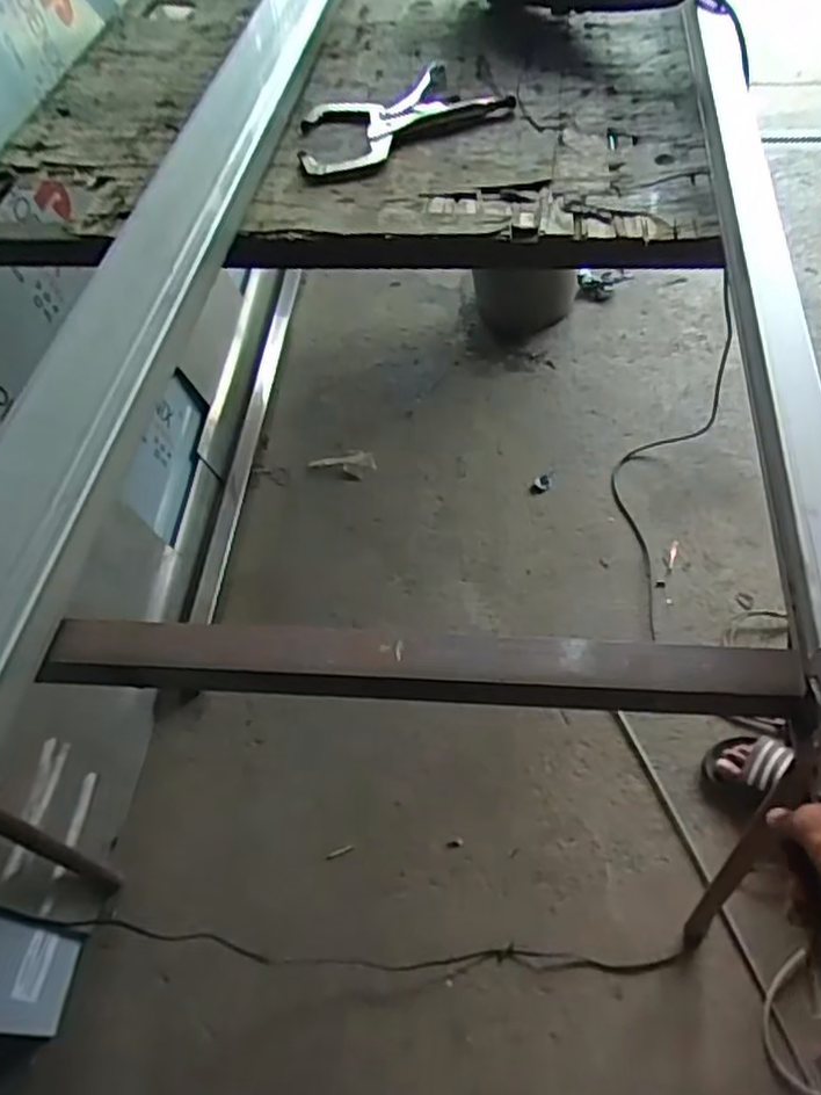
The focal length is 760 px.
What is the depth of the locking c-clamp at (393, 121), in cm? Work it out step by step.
Endpoints: (301, 171), (513, 93)
Physical size ≈ 28.4 cm
Apparent size = √((513 - 301)² + (171 - 93)²) = 226 px
Depth = focal length × physical size / apparent size = 760 × 28.4 / 226 = 95.5 cm
